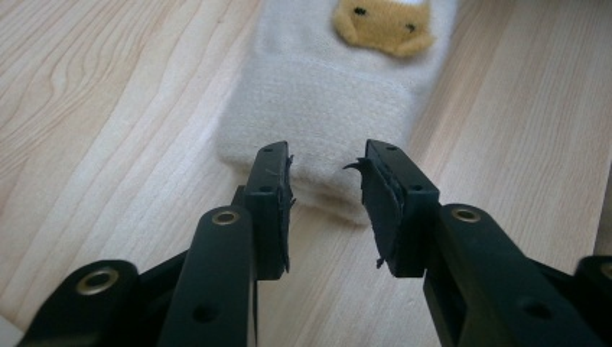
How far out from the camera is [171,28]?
178 millimetres

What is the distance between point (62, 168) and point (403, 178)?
15.1 centimetres

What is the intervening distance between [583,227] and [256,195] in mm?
177

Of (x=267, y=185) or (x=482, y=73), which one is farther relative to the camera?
(x=482, y=73)

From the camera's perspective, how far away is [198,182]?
14.7 centimetres

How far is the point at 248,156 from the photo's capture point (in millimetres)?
132

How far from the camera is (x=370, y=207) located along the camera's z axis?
0.330ft

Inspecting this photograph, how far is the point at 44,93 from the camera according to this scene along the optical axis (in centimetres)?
15.6

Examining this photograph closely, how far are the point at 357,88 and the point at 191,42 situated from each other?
0.332ft

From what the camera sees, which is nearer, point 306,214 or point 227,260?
point 227,260

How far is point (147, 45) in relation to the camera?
17.2 centimetres

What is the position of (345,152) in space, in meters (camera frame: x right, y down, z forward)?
(0.017, -0.008, 0.131)

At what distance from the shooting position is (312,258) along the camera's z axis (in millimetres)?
139

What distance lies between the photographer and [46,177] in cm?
14.1

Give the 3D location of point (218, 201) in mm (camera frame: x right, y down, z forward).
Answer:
(-40, 13, 145)

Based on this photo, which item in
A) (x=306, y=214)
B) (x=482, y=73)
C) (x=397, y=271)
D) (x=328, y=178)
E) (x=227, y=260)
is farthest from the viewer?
(x=482, y=73)

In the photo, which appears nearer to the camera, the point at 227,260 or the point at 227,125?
the point at 227,260

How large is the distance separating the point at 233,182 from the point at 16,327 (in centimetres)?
9.8

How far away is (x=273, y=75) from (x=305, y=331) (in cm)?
11.1

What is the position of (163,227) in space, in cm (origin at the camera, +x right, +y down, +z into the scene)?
(-6.2, 2.4, 13.8)

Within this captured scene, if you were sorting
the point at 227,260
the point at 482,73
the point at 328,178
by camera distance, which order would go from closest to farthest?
1. the point at 227,260
2. the point at 328,178
3. the point at 482,73

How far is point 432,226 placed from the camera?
0.08 meters
